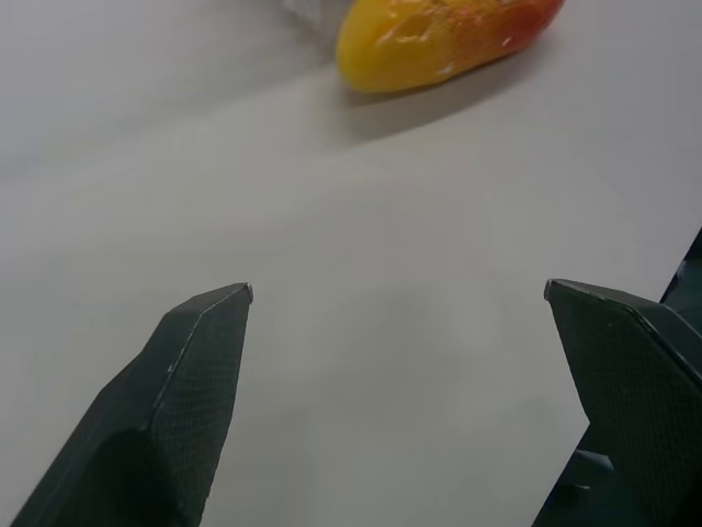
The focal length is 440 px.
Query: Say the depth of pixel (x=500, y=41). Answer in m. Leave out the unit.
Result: 0.194
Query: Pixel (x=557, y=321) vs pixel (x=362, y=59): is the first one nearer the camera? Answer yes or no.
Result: yes
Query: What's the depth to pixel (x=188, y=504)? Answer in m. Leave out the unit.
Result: 0.063
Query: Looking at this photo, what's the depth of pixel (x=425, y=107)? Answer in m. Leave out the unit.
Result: 0.194
